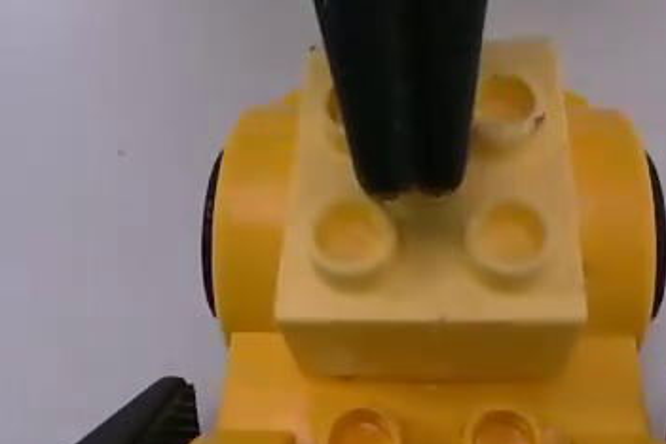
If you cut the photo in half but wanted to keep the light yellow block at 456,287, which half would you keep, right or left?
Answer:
right
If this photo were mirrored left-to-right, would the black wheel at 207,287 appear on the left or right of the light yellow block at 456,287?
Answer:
right
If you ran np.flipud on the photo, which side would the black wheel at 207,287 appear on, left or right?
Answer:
left
